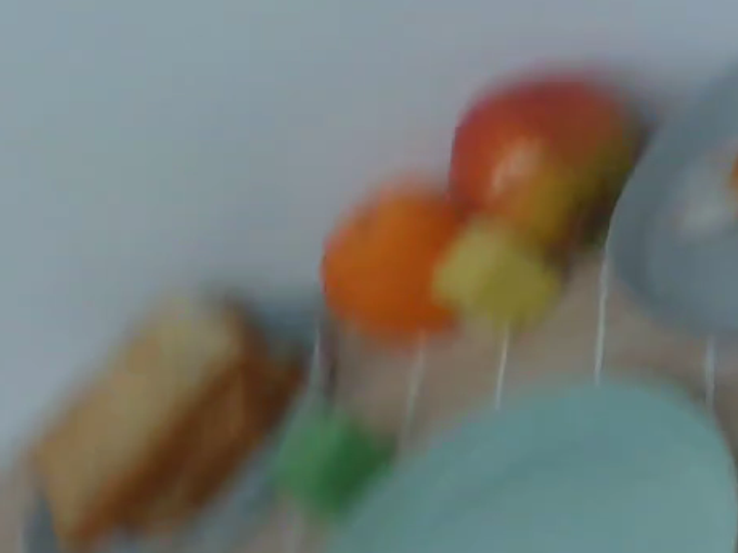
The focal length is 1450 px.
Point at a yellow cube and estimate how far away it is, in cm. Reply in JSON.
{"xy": [500, 283], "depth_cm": 60.2}
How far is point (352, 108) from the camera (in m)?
0.662
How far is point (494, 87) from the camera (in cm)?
64.2
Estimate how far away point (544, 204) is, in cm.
59.4
